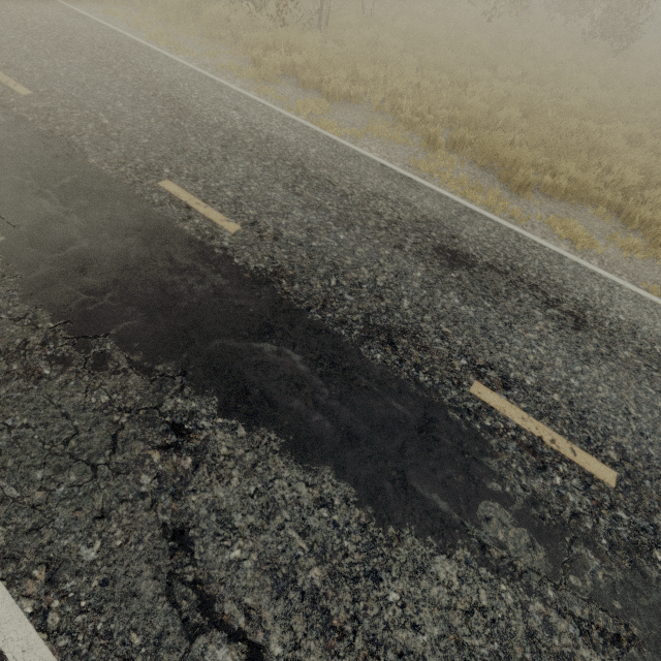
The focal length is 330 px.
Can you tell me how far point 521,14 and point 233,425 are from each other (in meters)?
26.7

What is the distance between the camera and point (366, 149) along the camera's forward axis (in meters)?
6.93

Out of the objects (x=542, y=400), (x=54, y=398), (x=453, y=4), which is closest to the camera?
(x=54, y=398)

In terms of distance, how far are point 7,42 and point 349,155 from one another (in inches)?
295

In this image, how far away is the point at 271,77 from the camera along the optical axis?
8.30 meters

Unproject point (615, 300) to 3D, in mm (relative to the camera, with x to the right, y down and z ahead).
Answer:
(4217, -452, 4898)

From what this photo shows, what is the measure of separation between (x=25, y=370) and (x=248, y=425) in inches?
81.9

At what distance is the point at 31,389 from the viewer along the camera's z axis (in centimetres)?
289

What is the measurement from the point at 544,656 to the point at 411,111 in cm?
957

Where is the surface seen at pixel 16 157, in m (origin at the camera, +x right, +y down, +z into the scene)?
(-4.43, -2.44, 4.66)

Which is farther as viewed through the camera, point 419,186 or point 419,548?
point 419,186

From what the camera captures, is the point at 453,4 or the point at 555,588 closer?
the point at 555,588

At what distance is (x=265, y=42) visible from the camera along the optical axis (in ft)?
30.0

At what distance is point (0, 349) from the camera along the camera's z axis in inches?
121

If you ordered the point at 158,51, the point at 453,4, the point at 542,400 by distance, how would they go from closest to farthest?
the point at 542,400 < the point at 158,51 < the point at 453,4

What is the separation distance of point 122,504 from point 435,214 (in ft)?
18.2

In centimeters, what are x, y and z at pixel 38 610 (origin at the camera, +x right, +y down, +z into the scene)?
(-189, 181, 214)

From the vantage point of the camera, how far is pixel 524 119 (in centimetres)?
944

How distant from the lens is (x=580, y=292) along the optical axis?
4.86 m

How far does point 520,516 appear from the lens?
2.81 meters

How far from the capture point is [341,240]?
4.65 meters

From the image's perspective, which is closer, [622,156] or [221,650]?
[221,650]

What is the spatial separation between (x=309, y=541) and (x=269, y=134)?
6.59 m
